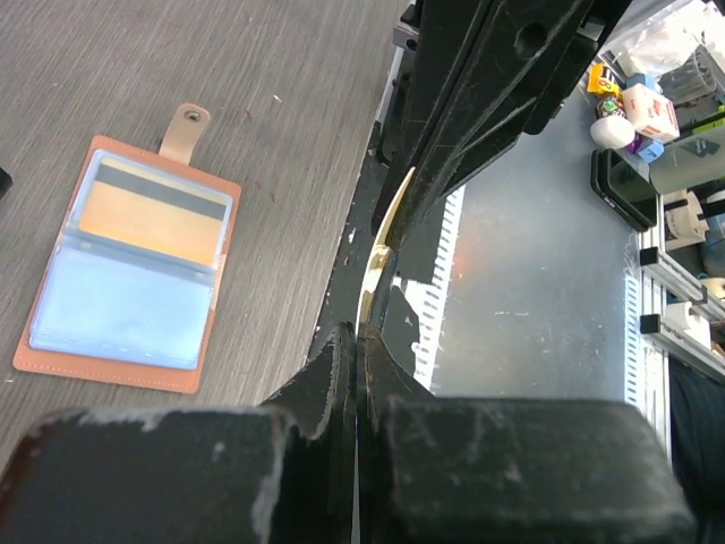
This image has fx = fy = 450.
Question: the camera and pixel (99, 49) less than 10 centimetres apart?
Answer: no

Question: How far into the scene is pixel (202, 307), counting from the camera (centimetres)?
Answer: 30.8

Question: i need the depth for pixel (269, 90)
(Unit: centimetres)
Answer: 38.6

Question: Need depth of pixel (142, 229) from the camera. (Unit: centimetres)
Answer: 29.7

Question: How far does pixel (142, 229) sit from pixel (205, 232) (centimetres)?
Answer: 4.2

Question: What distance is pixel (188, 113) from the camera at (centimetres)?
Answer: 30.3

